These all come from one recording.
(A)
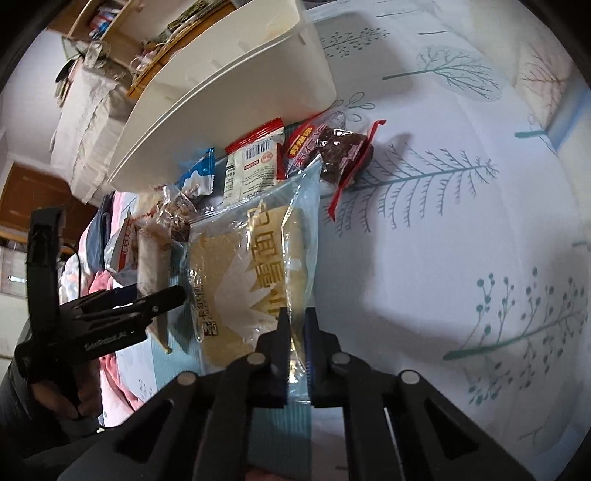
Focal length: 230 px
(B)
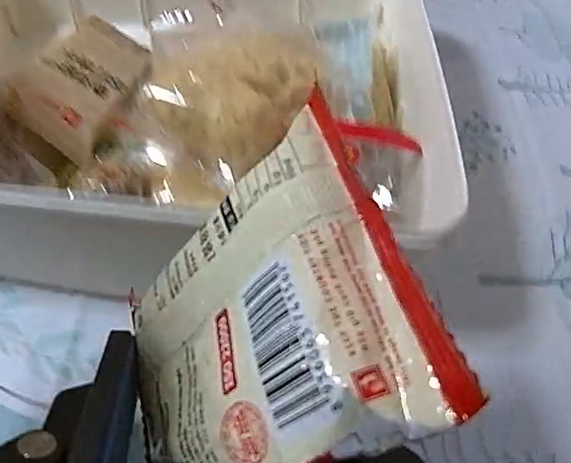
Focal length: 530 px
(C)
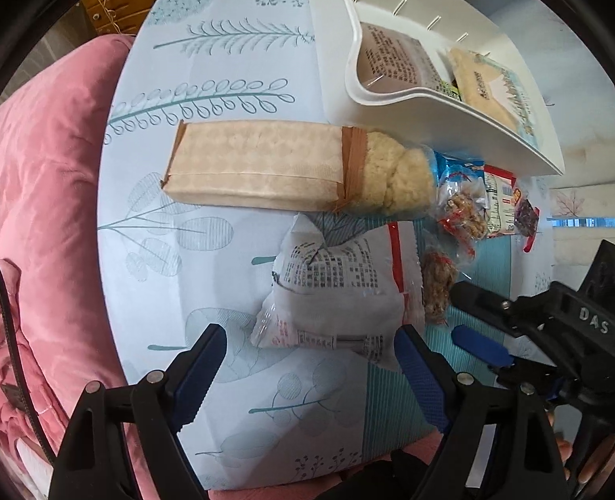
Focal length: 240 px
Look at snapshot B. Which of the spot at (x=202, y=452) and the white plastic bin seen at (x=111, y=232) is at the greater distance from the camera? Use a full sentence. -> Of the spot at (x=202, y=452) and the white plastic bin seen at (x=111, y=232), the one with the larger depth is the white plastic bin seen at (x=111, y=232).
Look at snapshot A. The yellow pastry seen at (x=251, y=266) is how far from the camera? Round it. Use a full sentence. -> The yellow pastry seen at (x=251, y=266) is at a depth of 14 centimeters.
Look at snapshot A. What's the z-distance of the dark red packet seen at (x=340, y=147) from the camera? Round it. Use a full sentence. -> The distance between the lens and the dark red packet seen at (x=340, y=147) is 13 centimeters.
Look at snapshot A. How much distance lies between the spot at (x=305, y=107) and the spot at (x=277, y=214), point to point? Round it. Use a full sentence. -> As the crow flies, the spot at (x=305, y=107) to the spot at (x=277, y=214) is 10 centimeters.
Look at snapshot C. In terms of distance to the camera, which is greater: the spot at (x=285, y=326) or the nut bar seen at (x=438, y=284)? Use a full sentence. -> Of the two, the spot at (x=285, y=326) and the nut bar seen at (x=438, y=284), the farther is the nut bar seen at (x=438, y=284).
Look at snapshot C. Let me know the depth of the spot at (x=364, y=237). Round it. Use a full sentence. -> Looking through the camera, the spot at (x=364, y=237) is about 14 centimeters away.
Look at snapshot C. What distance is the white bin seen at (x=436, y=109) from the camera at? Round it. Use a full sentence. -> From the lens, the white bin seen at (x=436, y=109) is about 11 centimeters away.
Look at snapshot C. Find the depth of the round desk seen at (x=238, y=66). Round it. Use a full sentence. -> The round desk seen at (x=238, y=66) sits 16 centimeters from the camera.
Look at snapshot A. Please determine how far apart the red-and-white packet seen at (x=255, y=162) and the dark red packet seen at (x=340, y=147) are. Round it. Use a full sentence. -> The red-and-white packet seen at (x=255, y=162) and the dark red packet seen at (x=340, y=147) sit about 7 centimeters from each other.
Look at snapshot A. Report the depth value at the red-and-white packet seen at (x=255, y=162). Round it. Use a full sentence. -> The red-and-white packet seen at (x=255, y=162) appears at a camera distance of 17 centimeters.
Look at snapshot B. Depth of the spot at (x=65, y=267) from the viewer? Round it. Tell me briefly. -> The spot at (x=65, y=267) sits 22 centimeters from the camera.
